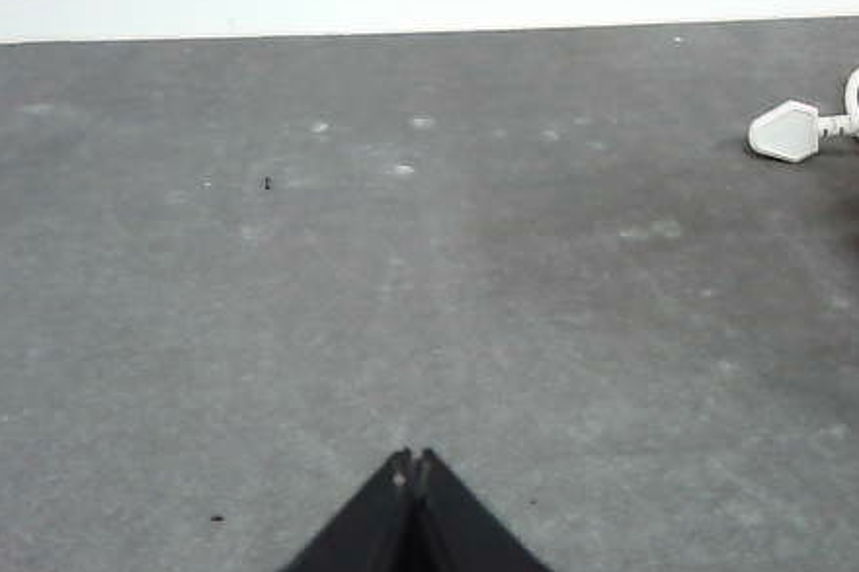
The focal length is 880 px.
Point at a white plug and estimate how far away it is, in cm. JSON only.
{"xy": [789, 127], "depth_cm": 50.4}
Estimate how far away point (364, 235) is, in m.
0.434
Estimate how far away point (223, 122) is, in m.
0.559
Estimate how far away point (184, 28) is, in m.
0.706
